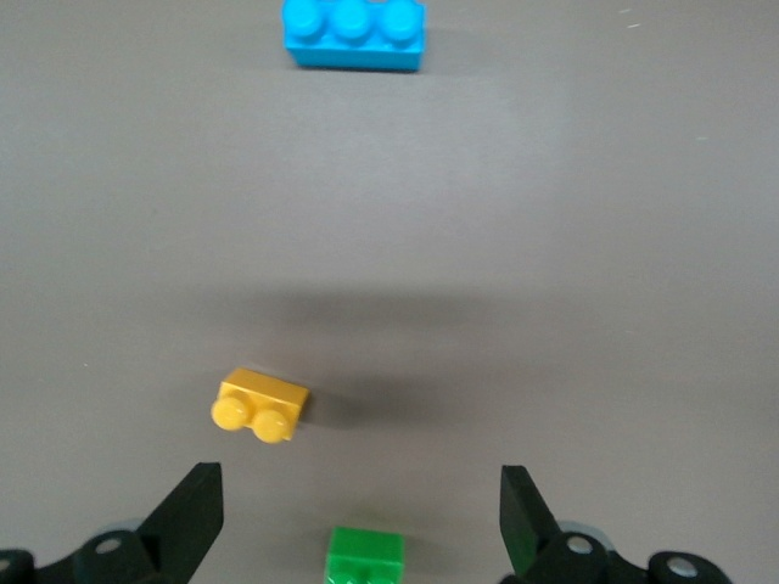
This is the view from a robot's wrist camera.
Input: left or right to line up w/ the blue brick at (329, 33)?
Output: left
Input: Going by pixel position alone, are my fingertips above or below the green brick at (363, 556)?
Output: above
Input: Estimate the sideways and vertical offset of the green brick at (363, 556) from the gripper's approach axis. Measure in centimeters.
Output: left: 1.5 cm, then down: 17.4 cm
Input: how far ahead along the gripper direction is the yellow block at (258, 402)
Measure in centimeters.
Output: roughly 19.6 cm
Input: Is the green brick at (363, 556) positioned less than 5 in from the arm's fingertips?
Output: no
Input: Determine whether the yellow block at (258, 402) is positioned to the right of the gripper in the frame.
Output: no
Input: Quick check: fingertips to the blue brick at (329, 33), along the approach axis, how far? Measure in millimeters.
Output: roughly 175 mm
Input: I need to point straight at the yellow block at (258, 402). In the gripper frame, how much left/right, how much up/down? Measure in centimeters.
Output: left: 9.4 cm, then down: 3.6 cm
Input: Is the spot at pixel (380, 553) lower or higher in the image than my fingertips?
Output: lower
